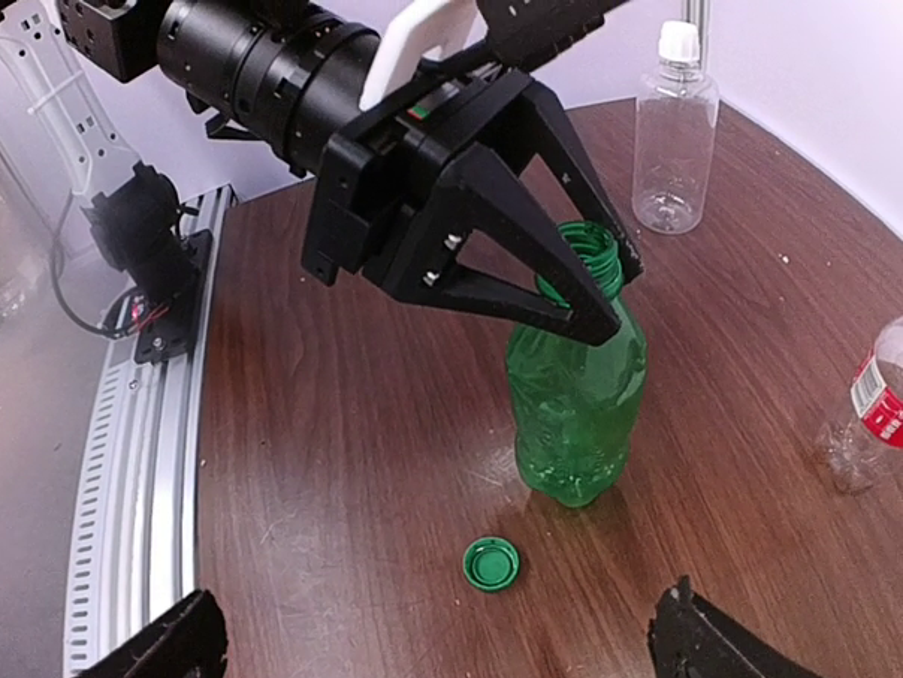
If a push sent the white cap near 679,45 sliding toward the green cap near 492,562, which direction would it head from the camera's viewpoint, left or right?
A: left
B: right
A
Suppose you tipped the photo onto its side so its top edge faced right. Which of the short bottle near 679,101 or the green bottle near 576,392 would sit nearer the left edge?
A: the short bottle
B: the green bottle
B
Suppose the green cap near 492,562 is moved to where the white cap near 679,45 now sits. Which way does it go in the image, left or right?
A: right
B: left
A
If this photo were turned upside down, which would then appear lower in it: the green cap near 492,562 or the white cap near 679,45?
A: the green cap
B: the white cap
B
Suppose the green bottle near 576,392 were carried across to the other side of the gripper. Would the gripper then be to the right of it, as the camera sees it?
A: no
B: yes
B
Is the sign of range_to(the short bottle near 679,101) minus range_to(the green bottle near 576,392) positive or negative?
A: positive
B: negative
A
